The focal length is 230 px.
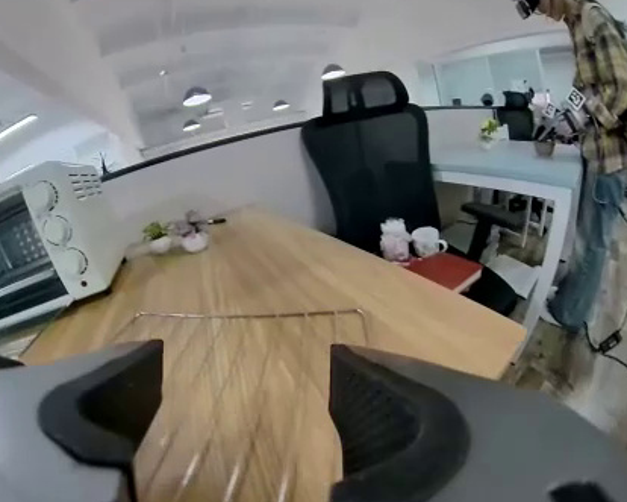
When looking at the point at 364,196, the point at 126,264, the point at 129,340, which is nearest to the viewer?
the point at 129,340

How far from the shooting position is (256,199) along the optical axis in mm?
807

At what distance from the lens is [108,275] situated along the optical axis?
1.052 ft

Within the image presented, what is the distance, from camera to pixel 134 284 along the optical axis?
35.5 cm

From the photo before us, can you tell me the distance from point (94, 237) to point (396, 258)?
91.8 centimetres

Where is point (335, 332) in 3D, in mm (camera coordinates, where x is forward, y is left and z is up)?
(225, -23, -80)

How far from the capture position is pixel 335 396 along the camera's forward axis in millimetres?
81

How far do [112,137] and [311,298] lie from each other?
532.8 centimetres

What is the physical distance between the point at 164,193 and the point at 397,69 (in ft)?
18.639

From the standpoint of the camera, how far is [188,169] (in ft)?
2.129

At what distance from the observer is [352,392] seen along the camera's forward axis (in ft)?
0.236

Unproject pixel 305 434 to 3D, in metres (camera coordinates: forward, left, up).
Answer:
(0.140, -0.001, -0.127)

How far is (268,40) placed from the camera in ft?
11.943

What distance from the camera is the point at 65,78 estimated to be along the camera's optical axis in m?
0.984

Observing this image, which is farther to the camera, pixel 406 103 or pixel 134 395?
pixel 406 103

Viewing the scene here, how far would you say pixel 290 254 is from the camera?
15.54 inches

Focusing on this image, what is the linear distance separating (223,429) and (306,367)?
0.084 m

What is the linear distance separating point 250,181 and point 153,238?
0.421 meters

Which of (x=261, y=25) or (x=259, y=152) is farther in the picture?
(x=261, y=25)

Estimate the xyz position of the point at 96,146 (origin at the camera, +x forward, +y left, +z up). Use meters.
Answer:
(2.928, 4.200, 2.108)

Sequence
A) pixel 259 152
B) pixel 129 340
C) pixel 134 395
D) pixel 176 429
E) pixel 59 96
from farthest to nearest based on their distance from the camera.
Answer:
pixel 59 96
pixel 259 152
pixel 129 340
pixel 176 429
pixel 134 395

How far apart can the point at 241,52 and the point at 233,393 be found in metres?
5.428
